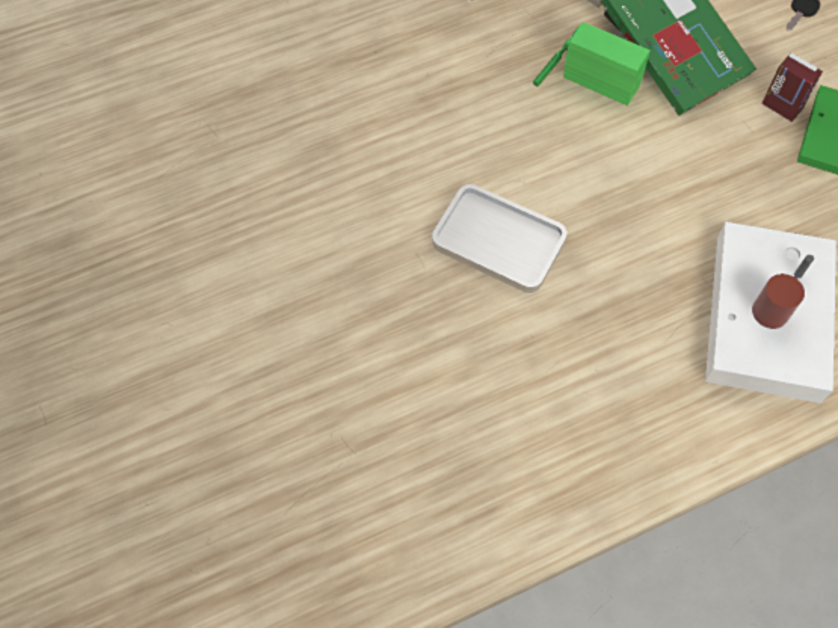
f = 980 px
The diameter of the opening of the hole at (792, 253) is 1.3 centimeters.
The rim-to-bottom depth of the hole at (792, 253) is 0.4 centimeters.
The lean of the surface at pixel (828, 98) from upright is 90 degrees.
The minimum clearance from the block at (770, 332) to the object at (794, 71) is 14.0 centimeters.
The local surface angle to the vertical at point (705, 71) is 73 degrees.
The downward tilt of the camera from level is 65 degrees.
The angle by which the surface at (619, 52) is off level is 1 degree.
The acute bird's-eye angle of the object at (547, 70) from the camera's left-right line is 54 degrees.
